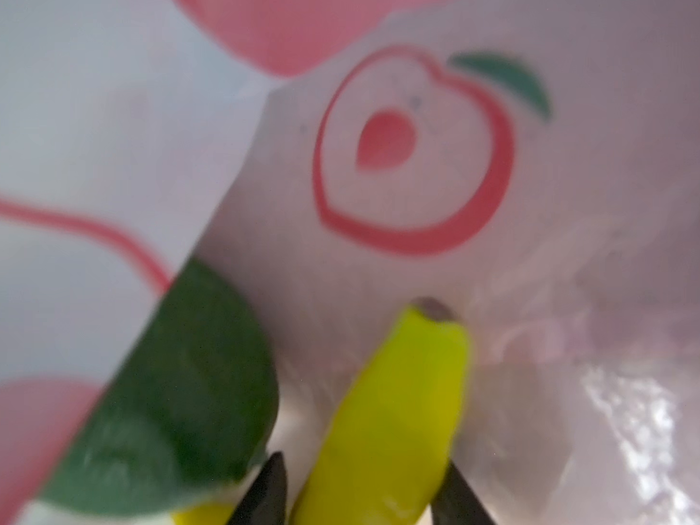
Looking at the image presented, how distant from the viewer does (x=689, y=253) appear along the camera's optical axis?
0.203ft

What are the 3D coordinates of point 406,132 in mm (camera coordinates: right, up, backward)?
(13, 28, -78)

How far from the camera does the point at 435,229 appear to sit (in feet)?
0.27

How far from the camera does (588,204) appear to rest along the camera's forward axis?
6.7 centimetres

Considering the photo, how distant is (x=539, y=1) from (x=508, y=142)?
0.02 meters

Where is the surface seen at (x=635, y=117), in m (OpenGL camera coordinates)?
(0.052, 0.025, -0.061)

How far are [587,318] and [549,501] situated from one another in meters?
0.05

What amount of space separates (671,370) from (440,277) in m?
0.05

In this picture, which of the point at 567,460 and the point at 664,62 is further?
the point at 567,460

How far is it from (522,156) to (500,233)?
1.6 centimetres

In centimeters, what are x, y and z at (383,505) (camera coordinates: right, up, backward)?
(0.8, -5.3, -7.4)

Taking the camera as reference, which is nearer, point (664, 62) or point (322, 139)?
point (664, 62)

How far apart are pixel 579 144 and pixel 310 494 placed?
95 millimetres

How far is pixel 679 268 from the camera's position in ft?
0.21

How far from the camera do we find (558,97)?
0.07 metres

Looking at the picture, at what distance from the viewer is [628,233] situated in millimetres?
65

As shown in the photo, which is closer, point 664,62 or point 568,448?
point 664,62

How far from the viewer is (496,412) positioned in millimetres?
86

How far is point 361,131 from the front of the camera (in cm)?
8.2

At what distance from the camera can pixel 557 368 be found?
0.256ft

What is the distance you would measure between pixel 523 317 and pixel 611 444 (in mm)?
35
